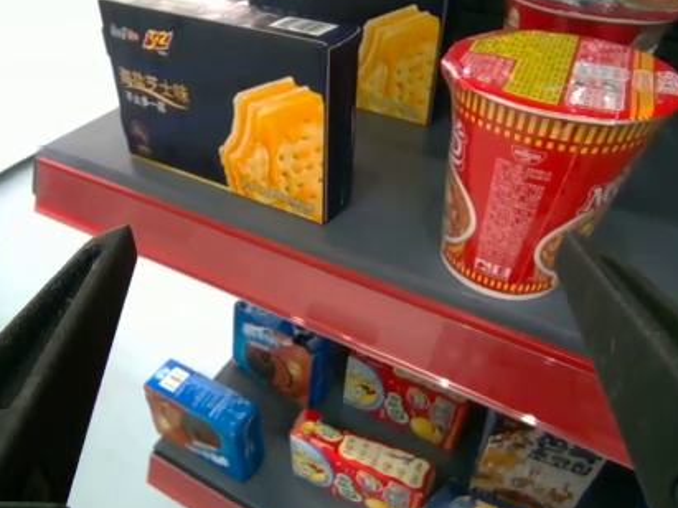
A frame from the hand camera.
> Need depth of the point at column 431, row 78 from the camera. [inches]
16.1 in
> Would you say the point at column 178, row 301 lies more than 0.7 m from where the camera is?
Yes
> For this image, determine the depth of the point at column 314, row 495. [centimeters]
60.5 cm
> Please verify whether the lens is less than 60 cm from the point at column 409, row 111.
Yes
